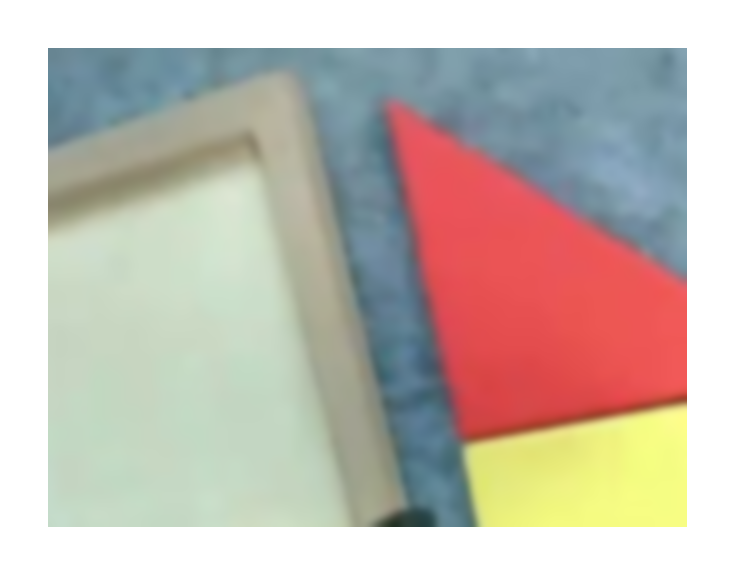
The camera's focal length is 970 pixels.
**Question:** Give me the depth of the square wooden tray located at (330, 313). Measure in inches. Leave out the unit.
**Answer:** 7.8

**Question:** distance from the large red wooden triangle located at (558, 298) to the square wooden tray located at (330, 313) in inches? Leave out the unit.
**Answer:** 1.8

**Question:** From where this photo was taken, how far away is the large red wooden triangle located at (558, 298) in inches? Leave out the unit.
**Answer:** 7.2

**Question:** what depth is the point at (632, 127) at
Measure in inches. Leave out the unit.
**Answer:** 7.3

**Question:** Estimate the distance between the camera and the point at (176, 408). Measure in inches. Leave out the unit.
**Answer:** 8.5

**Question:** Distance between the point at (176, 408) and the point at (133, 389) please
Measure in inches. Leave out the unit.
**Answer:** 0.4

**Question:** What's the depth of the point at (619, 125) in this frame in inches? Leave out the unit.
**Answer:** 7.4

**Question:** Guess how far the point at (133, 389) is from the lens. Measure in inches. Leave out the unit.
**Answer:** 8.6

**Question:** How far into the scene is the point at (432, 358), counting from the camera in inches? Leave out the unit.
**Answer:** 7.8

